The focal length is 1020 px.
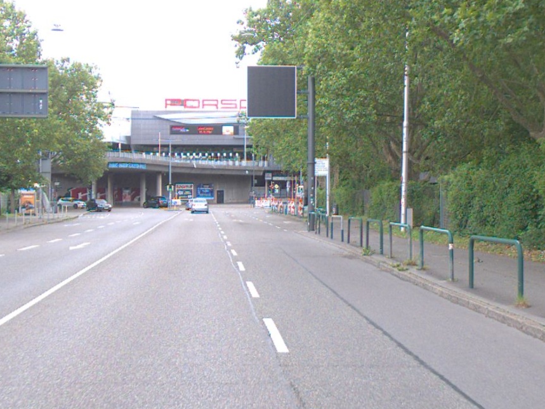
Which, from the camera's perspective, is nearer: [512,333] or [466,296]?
[512,333]

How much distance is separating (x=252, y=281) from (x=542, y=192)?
10094 millimetres

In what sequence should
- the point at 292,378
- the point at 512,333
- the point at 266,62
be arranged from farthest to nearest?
the point at 266,62 → the point at 512,333 → the point at 292,378

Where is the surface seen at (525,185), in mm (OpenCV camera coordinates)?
(7081, -504, 28671)

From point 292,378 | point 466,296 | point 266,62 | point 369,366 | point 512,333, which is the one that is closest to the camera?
point 292,378

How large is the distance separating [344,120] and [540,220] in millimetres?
27248

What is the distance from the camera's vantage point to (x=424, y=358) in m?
10.2

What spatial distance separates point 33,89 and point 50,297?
34.5m

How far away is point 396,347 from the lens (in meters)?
11.0

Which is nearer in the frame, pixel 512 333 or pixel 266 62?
pixel 512 333

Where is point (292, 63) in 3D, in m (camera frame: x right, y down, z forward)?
(1.02, -7.10, 53.87)

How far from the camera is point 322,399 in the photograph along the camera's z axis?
811cm

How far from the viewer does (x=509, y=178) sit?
30.0m

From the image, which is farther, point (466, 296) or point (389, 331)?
point (466, 296)

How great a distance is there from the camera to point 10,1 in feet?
232

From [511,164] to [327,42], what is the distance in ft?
60.8

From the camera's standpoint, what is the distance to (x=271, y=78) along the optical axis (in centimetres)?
4916

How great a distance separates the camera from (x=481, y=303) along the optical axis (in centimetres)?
1518

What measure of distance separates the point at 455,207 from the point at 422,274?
51.6 feet

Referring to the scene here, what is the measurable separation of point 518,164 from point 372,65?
16655mm

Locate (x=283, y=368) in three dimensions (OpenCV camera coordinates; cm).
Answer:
(11, 146, 957)

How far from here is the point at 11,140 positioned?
70269 mm

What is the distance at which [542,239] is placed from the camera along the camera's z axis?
26.1 meters
